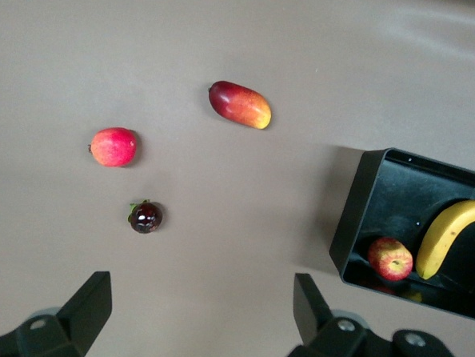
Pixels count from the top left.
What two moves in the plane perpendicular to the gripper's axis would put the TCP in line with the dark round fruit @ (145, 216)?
13.2 centimeters to the left, 5.8 centimeters down
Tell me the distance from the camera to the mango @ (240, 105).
54.0 centimeters
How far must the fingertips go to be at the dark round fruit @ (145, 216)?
43.6 centimeters
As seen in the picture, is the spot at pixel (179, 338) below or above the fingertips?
below
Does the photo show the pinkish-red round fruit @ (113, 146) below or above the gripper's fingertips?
above
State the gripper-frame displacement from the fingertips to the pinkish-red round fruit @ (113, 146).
18.0 centimeters to the left, 7.2 centimeters up, 38.8 centimeters forward
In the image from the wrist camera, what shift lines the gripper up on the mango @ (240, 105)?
4.2 centimeters to the right, 14.4 centimeters up
